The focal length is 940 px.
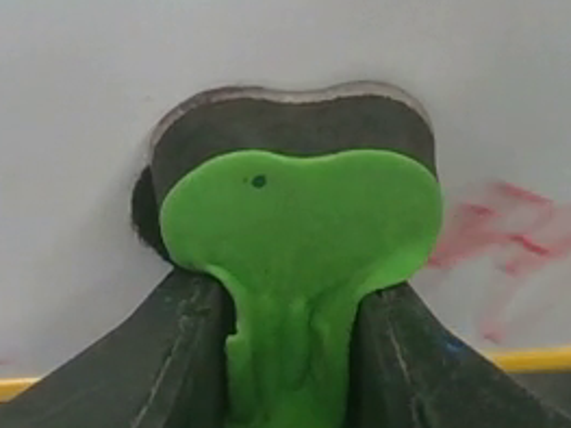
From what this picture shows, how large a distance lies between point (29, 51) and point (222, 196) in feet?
0.116

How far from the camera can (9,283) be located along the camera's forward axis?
159 millimetres

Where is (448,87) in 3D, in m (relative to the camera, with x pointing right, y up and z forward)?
(0.023, 0.018, 0.133)

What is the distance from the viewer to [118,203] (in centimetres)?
15.0

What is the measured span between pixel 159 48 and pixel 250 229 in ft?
0.096

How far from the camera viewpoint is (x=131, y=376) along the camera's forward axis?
93 millimetres

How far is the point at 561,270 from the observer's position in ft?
0.546

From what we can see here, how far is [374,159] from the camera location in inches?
5.10

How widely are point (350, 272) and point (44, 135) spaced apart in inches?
1.99

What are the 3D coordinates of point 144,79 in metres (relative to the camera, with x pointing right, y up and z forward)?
(-0.021, 0.020, 0.137)

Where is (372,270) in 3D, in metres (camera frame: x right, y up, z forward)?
(0.012, -0.008, 0.135)

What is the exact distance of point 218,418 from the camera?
129 mm

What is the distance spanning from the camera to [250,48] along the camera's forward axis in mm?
136

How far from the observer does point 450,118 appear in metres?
0.136

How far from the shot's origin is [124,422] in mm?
81
